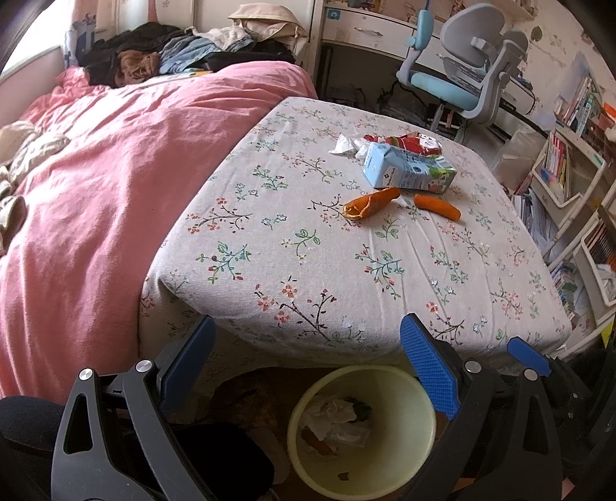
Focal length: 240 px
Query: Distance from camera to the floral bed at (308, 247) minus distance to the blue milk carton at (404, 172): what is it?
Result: -5.1 cm
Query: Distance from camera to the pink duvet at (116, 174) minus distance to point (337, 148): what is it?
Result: -12.2 cm
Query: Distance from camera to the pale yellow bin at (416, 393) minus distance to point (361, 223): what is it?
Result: 5.8 cm
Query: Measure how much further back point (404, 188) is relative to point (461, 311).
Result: 11.2 cm
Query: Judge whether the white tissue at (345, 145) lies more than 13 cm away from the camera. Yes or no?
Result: yes
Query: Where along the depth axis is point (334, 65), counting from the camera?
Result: 124.5 cm
